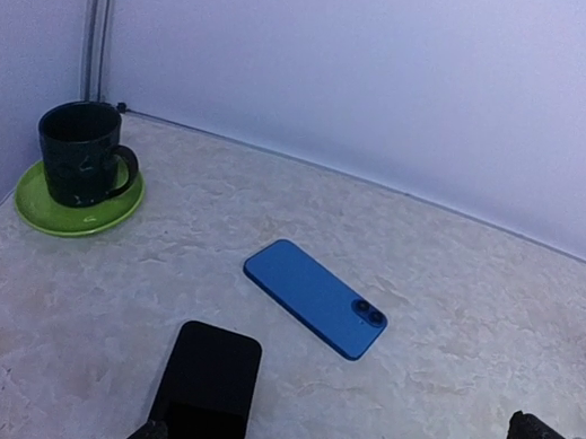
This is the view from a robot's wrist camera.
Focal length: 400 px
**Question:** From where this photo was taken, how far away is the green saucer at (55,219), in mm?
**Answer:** 337

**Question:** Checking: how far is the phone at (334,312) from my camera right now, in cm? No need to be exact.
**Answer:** 38

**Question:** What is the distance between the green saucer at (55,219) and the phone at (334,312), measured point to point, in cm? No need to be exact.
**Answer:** 30

